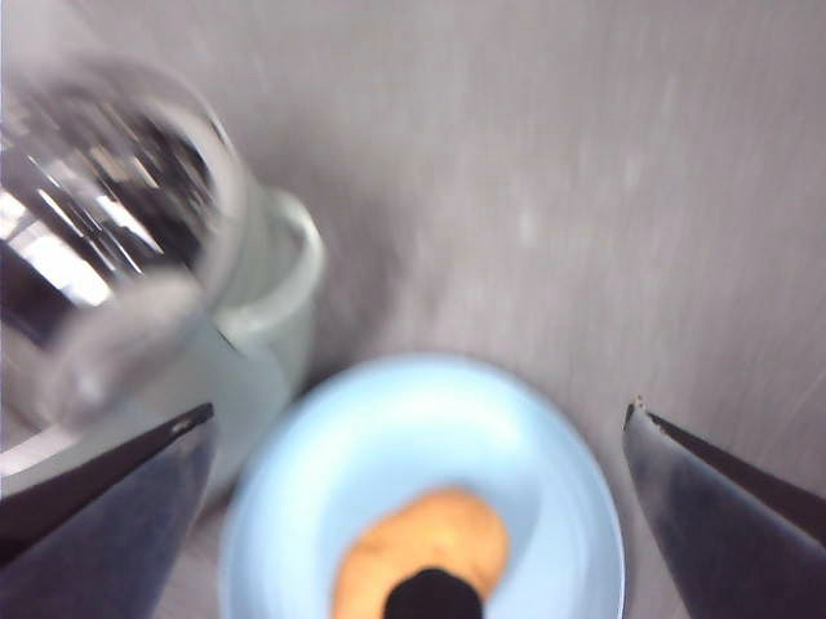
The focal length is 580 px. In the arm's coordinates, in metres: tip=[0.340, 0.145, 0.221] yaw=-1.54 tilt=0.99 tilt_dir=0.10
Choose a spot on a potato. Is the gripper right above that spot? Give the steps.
Potato: pixel (433, 543)
Where the gripper would land: (450, 560)
Gap right in the picture ~ -0.008 m
Gap up in the picture ~ 0.007 m
Picture right, in the arm's axes = (cos(yaw), sin(yaw)) = (cos(-1.54), sin(-1.54)) = (0.031, -1.000)
Picture up, in the arm's axes = (-sin(yaw), cos(yaw)) = (1.000, 0.031)
Move = gap right * picture right + gap up * picture up = -0.008 * (0.031, -1.000) + 0.007 * (1.000, 0.031) = (0.007, 0.008) m
Target = tip + move = (0.340, 0.145) + (0.007, 0.008) = (0.347, 0.153) m
Length of the move = sqrt(0.007**2 + 0.008**2) = 0.011 m
Lined up (within 0.02 m)? 0.011 < 0.02, so yes
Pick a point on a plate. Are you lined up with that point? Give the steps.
Plate: pixel (426, 427)
Where the gripper would land: (450, 560)
Gap right in the picture ~ -0.014 m
Gap up in the picture ~ 0.081 m
Picture right, in the arm's axes = (cos(yaw), sin(yaw)) = (cos(-1.54), sin(-1.54)) = (0.031, -1.000)
Picture up, in the arm's axes = (-sin(yaw), cos(yaw)) = (1.000, 0.031)
Move = gap right * picture right + gap up * picture up = -0.014 * (0.031, -1.000) + 0.081 * (1.000, 0.031) = (0.081, 0.017) m
Target = tip + move = (0.340, 0.145) + (0.081, 0.017) = (0.421, 0.162) m
Length of the move = sqrt(0.081**2 + 0.017**2) = 0.083 m
Lined up (within 0.02 m)? 0.083 >= 0.02, so no
